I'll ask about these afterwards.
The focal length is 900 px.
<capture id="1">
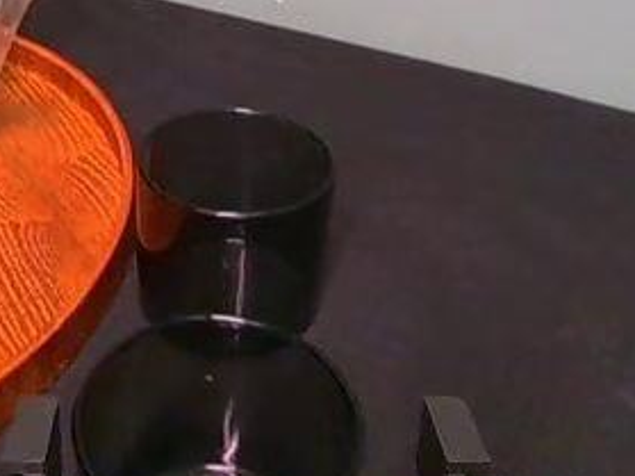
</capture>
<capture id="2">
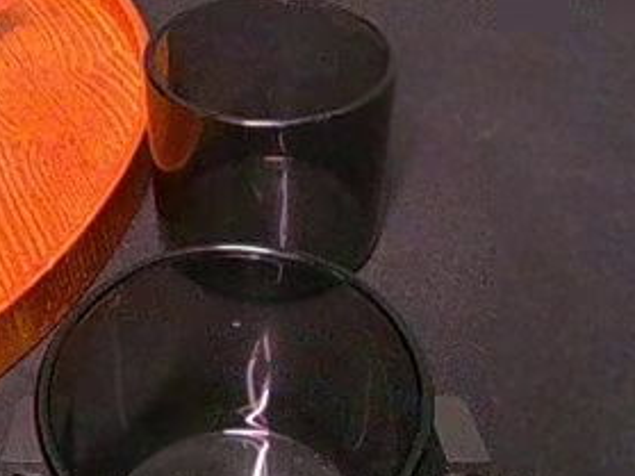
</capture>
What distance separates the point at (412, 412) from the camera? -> 17.7 cm
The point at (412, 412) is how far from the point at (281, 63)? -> 12.3 cm
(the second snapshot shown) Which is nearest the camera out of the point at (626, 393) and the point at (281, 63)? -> The point at (626, 393)
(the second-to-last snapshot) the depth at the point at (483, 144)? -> 42.6 cm
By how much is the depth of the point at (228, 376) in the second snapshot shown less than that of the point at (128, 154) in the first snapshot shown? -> 16.5 cm
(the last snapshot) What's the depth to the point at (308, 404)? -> 19.7 cm
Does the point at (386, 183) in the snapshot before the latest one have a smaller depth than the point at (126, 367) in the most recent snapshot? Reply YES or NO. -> NO
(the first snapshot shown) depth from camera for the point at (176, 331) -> 23.8 cm
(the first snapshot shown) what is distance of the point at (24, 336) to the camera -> 29.4 cm
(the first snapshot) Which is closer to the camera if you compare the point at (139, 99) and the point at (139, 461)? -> The point at (139, 461)
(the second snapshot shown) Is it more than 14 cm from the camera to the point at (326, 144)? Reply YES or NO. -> YES
